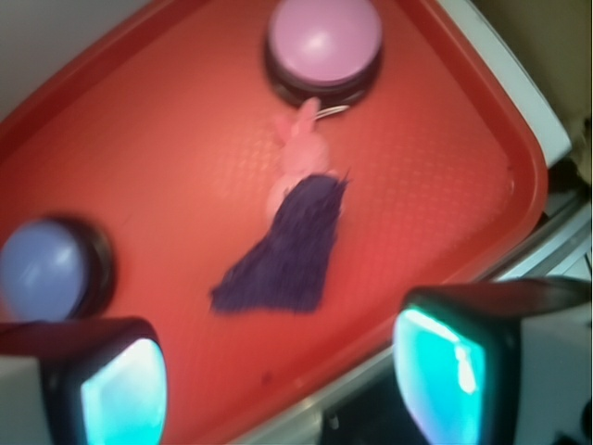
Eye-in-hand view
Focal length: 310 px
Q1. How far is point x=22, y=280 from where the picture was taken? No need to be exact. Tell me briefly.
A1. Around 20 cm.

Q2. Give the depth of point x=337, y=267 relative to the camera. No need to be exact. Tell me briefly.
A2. Maybe 23 cm.

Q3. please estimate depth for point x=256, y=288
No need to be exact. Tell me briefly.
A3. About 22 cm.

